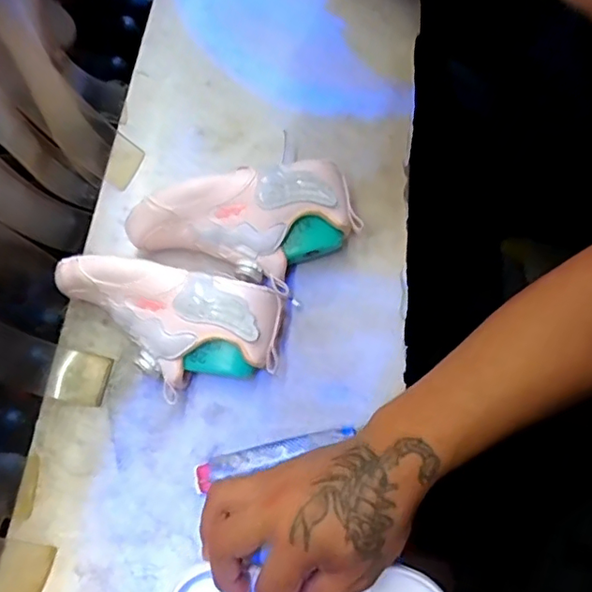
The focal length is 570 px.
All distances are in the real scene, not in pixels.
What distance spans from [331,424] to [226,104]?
0.333m

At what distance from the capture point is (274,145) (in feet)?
1.761

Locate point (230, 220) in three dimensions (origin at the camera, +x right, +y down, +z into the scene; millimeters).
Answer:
(-53, -61, 460)

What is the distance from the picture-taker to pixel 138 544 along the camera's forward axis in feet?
1.399

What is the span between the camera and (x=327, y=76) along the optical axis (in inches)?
22.89

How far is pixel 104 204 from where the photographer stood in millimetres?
545

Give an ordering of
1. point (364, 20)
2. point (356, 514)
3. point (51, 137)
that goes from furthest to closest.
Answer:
point (364, 20), point (51, 137), point (356, 514)

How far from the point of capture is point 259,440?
0.444m

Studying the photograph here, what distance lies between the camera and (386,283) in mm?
487

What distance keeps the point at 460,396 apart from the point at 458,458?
3.8 cm

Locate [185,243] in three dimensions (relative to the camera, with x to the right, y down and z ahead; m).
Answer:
(-0.093, -0.045, 0.483)

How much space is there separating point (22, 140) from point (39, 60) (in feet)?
0.222

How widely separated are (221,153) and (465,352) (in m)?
0.310

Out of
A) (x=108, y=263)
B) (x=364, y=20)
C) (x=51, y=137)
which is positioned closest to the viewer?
(x=108, y=263)

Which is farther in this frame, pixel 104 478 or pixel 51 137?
pixel 51 137

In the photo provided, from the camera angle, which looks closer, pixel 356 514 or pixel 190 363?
pixel 356 514

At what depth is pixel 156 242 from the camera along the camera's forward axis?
1.585ft

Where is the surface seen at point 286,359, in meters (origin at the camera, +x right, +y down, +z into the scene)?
(-0.008, 0.052, 0.472)

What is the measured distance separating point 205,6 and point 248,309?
14.85 inches

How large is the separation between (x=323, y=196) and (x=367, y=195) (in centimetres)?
7.8

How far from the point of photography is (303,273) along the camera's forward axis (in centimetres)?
49.6

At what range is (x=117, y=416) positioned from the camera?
465 millimetres
